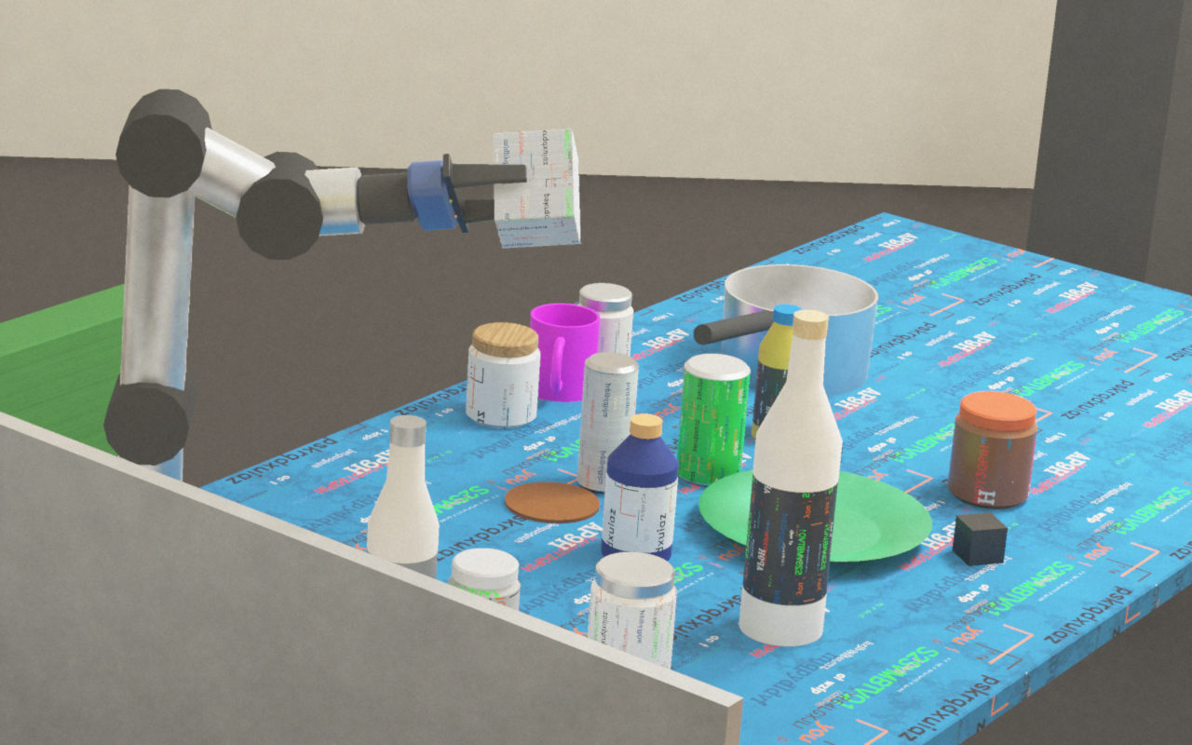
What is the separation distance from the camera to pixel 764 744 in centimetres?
248.8

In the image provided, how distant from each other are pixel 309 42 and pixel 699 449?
141.55 inches

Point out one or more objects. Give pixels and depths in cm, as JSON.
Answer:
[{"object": "jar", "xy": [993, 450], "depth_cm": 296.3}]

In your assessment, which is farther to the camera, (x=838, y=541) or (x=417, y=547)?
(x=838, y=541)

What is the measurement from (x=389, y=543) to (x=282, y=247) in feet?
1.01

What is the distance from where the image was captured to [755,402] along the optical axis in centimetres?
311.9

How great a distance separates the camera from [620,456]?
9.134ft

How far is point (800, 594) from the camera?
8.694 feet

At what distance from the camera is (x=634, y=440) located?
9.129 feet

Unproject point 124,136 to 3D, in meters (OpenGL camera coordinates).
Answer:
(-0.408, 0.204, -2.580)

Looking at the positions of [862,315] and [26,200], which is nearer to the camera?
[862,315]

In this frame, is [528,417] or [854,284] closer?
[528,417]

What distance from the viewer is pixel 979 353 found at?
11.213ft

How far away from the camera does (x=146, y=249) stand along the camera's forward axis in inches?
103.63

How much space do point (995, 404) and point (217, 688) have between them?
89.0 cm

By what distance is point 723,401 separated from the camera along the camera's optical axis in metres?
2.96

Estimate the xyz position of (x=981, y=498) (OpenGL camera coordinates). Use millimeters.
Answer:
(386, -126, -2984)

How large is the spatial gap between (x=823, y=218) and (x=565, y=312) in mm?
3227
